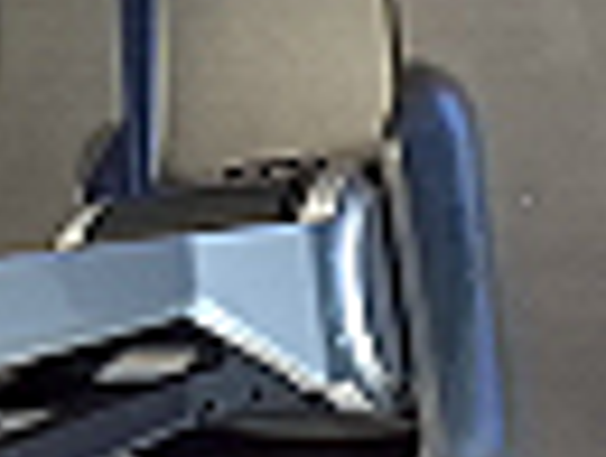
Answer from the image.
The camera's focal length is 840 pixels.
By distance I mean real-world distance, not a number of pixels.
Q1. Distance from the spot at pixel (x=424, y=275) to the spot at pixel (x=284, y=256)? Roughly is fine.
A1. 10 centimeters

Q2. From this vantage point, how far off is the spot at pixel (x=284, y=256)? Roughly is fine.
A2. 37 centimeters

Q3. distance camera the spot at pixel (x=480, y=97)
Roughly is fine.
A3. 43 centimeters

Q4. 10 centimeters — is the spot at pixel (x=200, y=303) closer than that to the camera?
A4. no

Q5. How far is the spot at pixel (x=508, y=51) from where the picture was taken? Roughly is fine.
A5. 43 centimeters

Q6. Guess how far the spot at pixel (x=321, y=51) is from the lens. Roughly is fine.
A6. 52 centimeters

